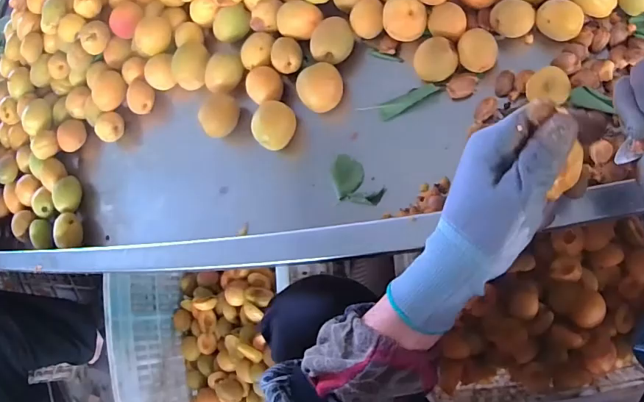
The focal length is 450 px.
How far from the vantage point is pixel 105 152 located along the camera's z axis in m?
0.566

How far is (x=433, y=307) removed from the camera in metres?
0.253

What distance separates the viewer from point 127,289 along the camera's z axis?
725 mm

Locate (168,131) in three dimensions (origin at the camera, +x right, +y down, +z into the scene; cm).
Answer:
(-18.9, -7.6, 52.2)

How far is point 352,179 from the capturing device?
40.9cm

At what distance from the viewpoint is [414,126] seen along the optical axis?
0.404 meters

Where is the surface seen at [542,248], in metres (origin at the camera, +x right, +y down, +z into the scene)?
(0.272, 0.065, 0.517)

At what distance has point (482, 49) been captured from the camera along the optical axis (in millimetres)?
363

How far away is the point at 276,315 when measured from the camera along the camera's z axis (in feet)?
1.227

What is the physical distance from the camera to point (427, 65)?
379 mm

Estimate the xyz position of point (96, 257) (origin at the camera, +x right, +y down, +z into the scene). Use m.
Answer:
(-0.257, 0.067, 0.458)

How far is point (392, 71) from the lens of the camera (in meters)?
0.419
